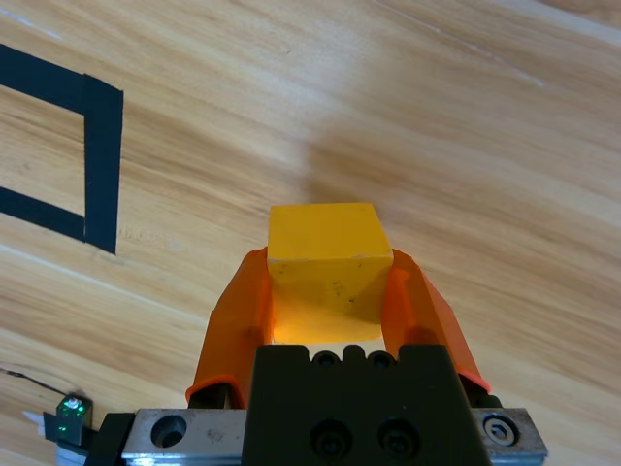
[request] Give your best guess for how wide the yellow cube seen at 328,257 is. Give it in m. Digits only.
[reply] 0.040
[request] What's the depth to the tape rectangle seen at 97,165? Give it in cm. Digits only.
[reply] 20.0
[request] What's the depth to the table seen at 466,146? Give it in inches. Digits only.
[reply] 6.4
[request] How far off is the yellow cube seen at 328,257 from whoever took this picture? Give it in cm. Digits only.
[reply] 12.3
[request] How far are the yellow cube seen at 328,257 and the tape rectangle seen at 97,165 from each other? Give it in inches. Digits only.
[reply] 5.9
